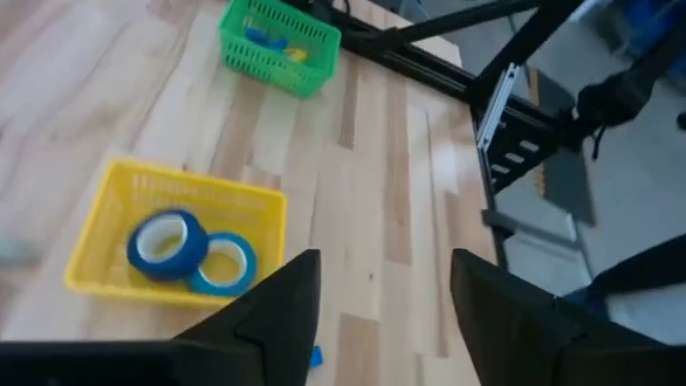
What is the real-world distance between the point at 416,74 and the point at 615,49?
175.96 inches

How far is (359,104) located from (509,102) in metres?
0.346

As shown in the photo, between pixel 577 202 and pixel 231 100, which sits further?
pixel 577 202

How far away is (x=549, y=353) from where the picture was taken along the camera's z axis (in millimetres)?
60

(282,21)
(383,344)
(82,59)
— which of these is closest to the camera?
(383,344)

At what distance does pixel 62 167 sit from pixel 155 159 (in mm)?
78

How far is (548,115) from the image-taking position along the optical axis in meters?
0.777

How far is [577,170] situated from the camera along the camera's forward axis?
2432 millimetres

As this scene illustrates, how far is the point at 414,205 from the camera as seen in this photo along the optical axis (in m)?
0.517

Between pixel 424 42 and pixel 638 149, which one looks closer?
pixel 424 42

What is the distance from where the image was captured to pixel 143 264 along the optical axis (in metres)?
0.304

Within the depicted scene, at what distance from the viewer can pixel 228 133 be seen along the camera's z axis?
1.480 ft

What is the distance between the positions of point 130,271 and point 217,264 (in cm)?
7.1

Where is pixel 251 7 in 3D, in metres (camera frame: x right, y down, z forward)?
(-0.128, -0.260, 0.537)

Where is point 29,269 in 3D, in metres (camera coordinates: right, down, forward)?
(-0.248, 0.061, 0.304)

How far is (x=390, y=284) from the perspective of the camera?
1.424ft

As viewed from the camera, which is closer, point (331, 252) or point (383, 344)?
point (383, 344)

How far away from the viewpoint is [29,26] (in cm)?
41.7

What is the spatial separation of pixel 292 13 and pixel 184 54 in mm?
160

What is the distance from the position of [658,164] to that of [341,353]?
374.6 centimetres

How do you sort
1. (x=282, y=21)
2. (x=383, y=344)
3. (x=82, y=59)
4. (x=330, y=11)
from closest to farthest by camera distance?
(x=383, y=344) < (x=82, y=59) < (x=282, y=21) < (x=330, y=11)

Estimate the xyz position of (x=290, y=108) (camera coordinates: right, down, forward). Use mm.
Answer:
(-70, -114, 514)

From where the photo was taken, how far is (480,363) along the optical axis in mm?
86
